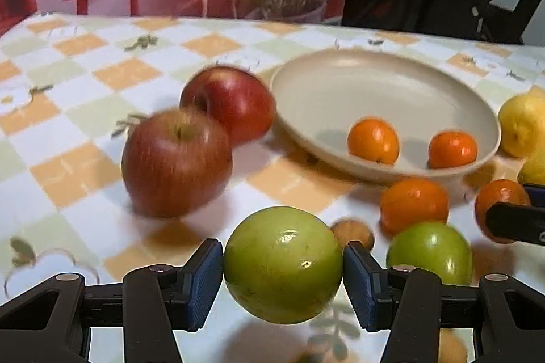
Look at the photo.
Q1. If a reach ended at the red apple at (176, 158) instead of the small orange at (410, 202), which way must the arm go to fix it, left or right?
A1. right

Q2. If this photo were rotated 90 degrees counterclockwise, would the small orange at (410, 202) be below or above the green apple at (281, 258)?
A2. above

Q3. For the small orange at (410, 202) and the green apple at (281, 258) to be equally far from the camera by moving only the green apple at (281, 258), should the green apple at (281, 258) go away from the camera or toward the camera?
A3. away from the camera

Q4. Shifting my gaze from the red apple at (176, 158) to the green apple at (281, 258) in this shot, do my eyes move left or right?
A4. right

